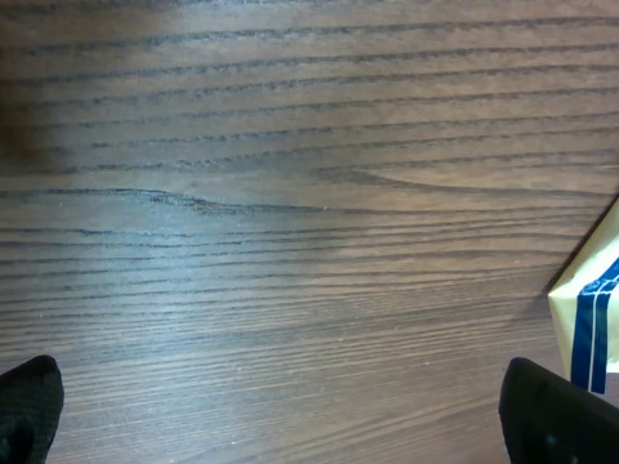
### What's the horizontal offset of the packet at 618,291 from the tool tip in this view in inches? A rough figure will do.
right 6

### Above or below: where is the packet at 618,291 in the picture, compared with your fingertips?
above

